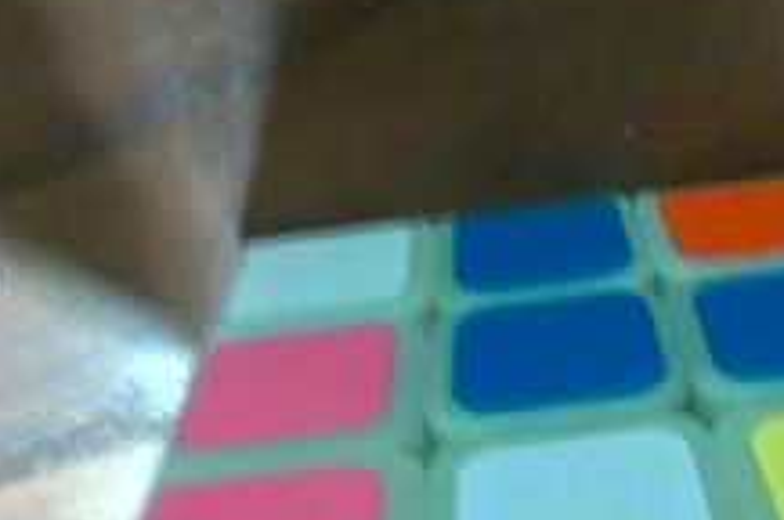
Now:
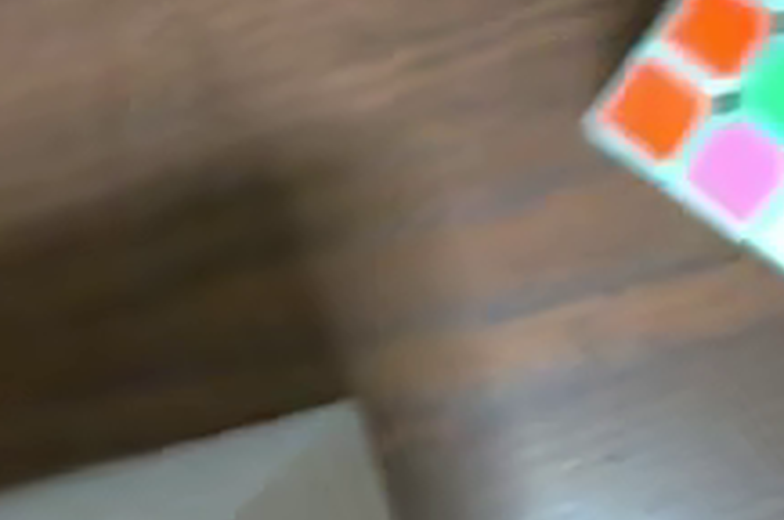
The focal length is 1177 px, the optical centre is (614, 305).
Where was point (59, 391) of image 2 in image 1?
out of view
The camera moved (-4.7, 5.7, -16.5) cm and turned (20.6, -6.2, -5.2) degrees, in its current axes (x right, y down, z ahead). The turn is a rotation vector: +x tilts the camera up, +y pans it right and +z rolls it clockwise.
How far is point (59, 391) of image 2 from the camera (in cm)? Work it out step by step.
In image 1: out of view, so can't triangulate
Depth by eye ≈ 28.2 cm
